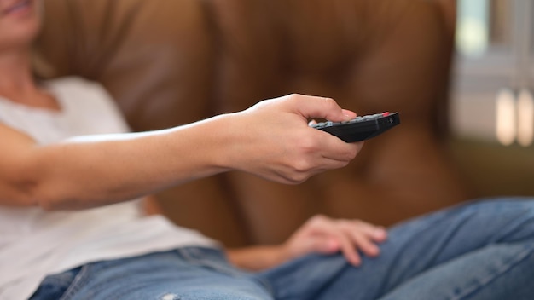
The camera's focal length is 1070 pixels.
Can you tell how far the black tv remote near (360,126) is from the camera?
Approximately 108.9 centimetres
